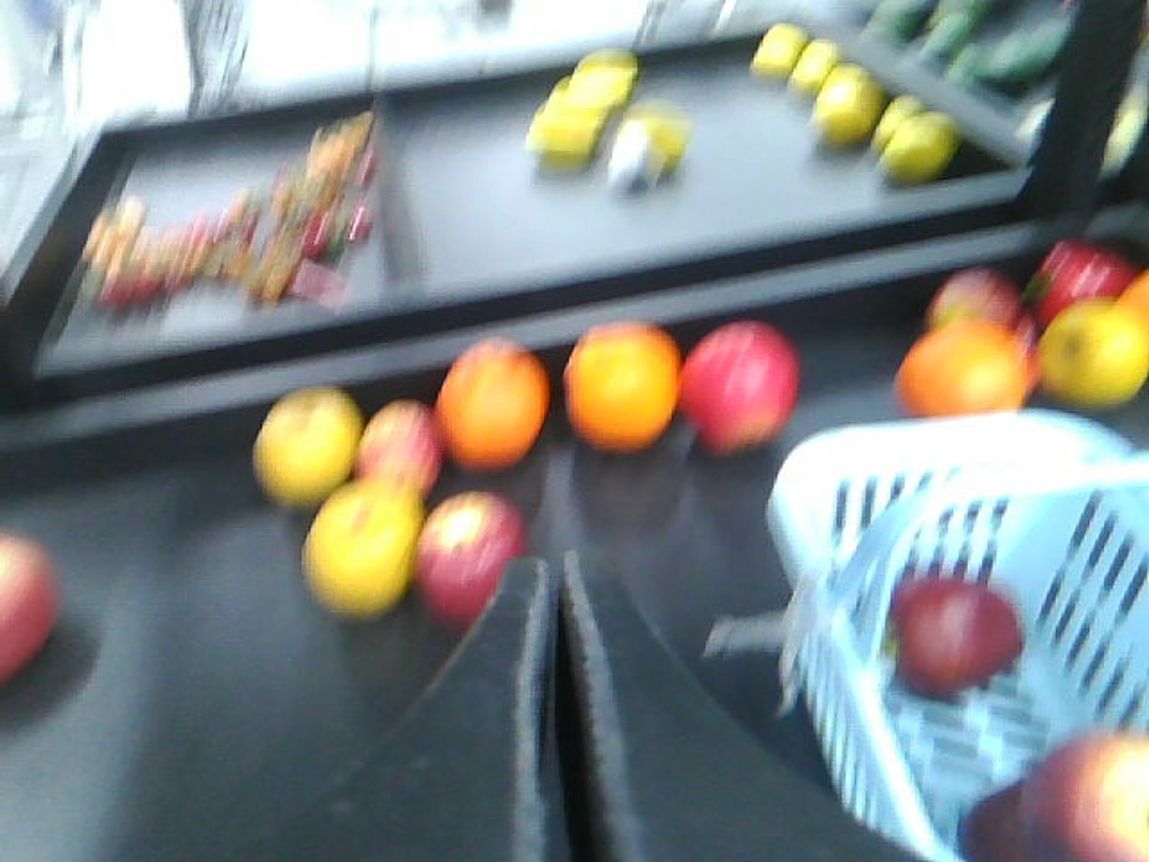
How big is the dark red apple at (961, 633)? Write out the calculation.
Physical size ≈ 7.1 cm
Edge pixels: (896, 642), (1020, 626)
Size in the image = √((1020 − 896)² + (642 − 626)²) = 125 px
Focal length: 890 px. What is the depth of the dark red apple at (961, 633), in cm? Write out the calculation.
Depth = focal length × physical size / size in the image = 890 × 7.1 / 125 = 50.6 cm
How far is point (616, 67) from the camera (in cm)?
148.5
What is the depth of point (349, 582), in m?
0.606
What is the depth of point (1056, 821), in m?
0.366
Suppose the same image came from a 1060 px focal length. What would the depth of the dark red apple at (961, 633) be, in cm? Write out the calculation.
Depth = focal length × physical size / size in the image = 1060 × 7.1 / 125 = 60.2 cm
